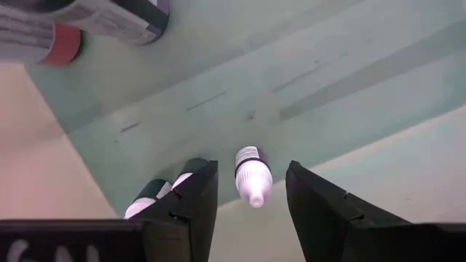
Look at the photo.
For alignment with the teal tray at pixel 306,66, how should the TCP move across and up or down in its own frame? Right 3 cm, then up 5 cm.
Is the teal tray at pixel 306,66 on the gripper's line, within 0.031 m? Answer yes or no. No.
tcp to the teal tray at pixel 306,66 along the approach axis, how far About 4 cm.
